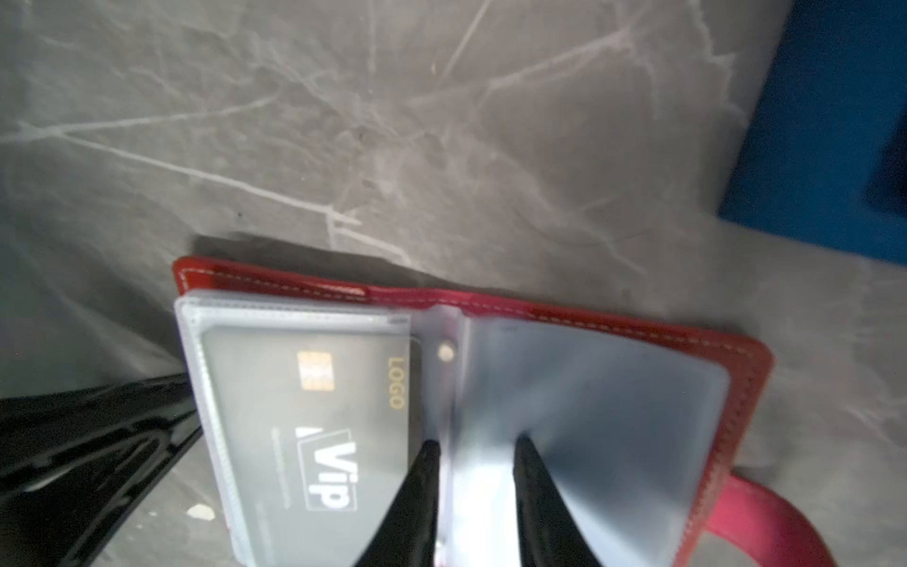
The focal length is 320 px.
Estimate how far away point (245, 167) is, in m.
0.083
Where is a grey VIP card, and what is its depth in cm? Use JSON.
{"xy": [313, 396], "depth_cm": 8.8}
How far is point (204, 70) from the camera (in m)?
0.077
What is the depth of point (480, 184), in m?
0.076
